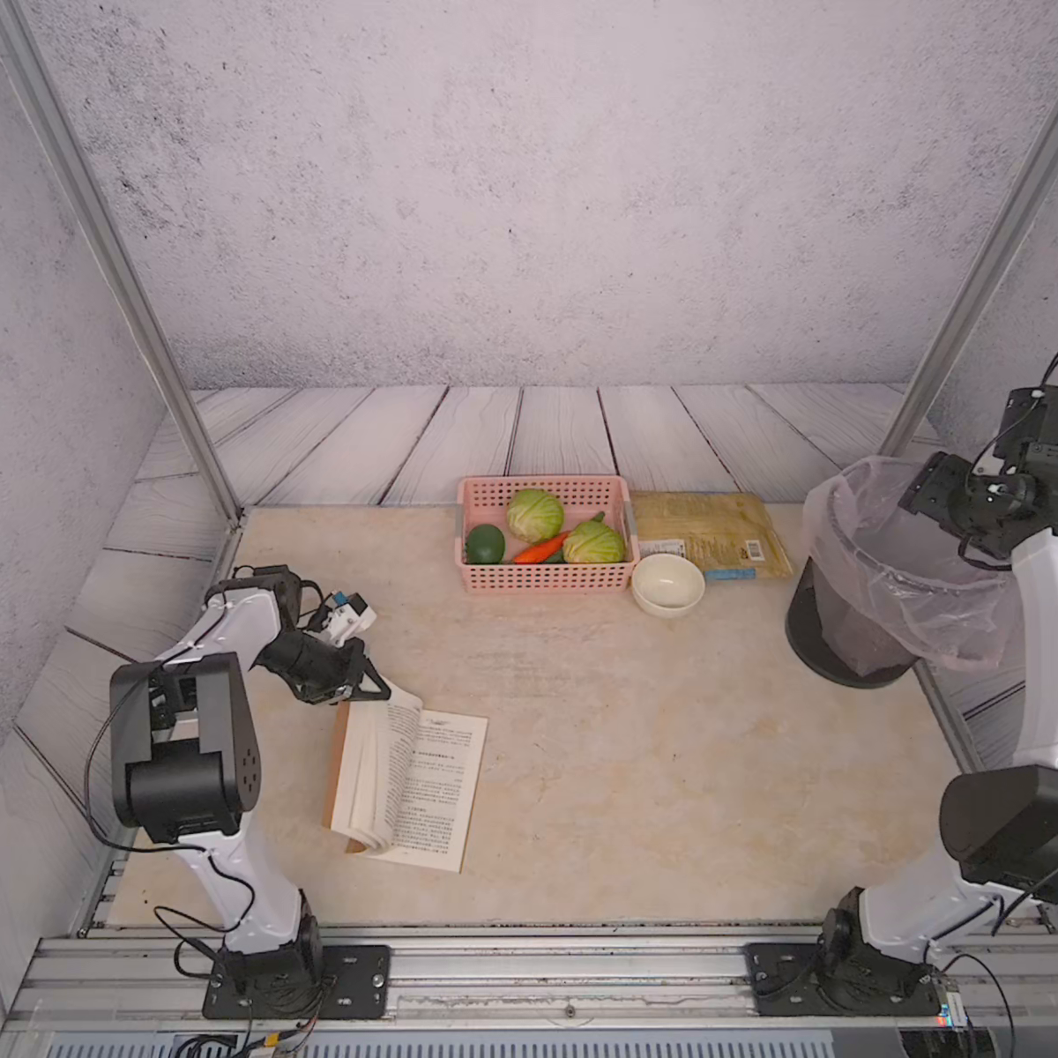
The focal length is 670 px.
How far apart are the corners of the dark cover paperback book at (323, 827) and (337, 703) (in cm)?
14.8
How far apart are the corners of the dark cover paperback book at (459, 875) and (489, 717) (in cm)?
20.7
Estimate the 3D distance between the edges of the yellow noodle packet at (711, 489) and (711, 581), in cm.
19.9
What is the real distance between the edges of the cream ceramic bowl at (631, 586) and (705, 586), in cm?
11.5
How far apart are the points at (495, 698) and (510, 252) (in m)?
0.635
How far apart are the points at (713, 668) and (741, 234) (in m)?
0.619
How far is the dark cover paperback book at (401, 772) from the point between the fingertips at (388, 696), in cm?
10.9
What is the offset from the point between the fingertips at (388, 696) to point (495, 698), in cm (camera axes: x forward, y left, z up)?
8.5, -14.2, -2.2
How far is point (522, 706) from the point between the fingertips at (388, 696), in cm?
20.0
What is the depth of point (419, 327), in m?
1.003
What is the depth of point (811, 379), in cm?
107.5
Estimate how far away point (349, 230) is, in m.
0.899
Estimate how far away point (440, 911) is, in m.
0.804
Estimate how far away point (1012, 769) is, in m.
0.443
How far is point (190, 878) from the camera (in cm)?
55.6
